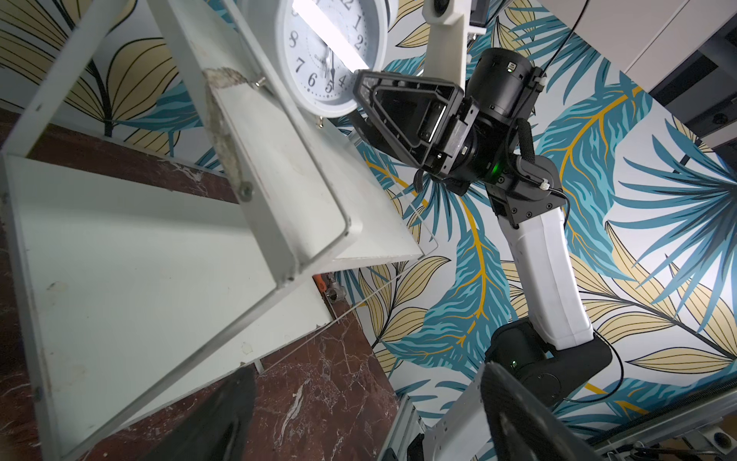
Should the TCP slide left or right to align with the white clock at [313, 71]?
left

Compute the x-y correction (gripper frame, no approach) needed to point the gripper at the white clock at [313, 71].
left 3.2 cm and up 9.7 cm

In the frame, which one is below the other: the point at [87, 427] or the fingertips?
the point at [87, 427]

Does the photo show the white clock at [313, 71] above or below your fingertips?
above

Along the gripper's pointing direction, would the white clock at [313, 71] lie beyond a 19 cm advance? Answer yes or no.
no

